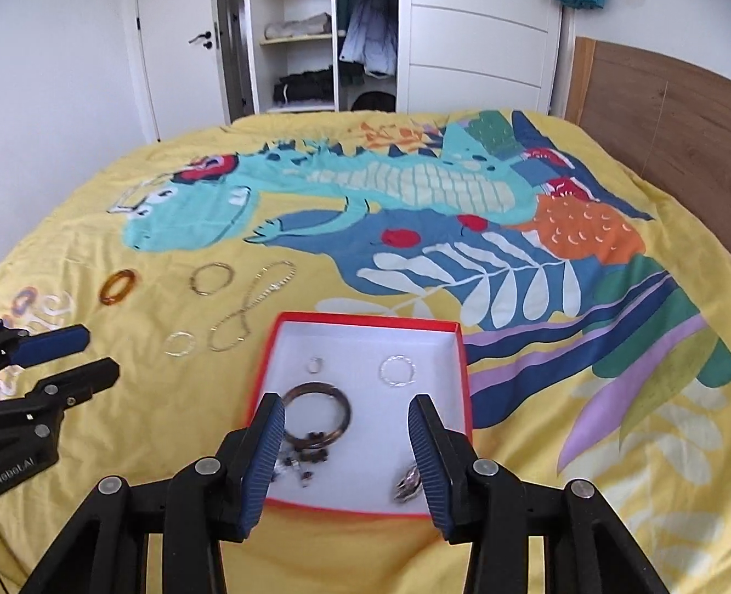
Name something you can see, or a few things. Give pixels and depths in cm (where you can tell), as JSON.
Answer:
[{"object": "white door", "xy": [174, 52], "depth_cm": 142.4}, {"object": "amber bangle", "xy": [119, 286]}, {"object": "thin gold bangle", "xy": [211, 278]}, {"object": "chain necklace", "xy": [273, 287]}, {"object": "silver hoop", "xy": [180, 345]}, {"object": "dark bangle", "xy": [318, 414]}]

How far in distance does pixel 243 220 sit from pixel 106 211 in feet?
1.492

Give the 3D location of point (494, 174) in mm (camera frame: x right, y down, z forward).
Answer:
(313, -296, 737)

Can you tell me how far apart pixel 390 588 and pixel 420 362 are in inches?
9.39

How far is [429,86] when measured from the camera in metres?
1.294

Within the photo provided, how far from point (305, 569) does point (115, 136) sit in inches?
101.07

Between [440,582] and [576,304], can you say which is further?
[576,304]

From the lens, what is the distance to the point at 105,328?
1.309 feet

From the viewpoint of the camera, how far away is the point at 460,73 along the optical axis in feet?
4.051

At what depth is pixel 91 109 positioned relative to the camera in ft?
4.465

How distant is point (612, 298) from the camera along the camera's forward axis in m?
0.390

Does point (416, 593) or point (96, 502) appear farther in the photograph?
point (416, 593)

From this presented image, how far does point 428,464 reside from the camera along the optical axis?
81mm

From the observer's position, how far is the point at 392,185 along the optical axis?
2.212 ft

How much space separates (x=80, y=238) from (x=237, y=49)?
158.3 cm

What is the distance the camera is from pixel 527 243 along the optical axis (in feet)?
1.735

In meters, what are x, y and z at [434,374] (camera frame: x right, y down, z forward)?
(0.076, 0.084, 0.359)

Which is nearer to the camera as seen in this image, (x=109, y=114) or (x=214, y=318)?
(x=214, y=318)
